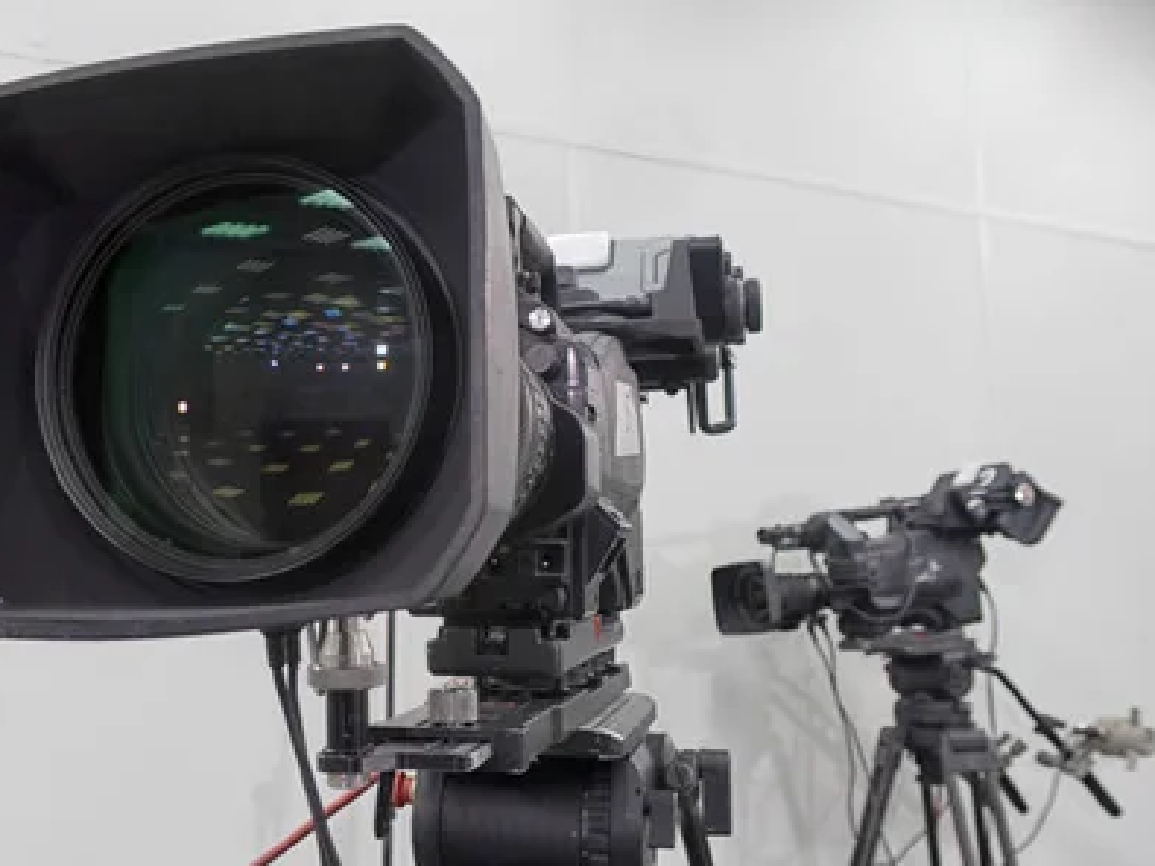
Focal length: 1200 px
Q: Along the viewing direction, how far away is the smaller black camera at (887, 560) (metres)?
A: 1.83 metres
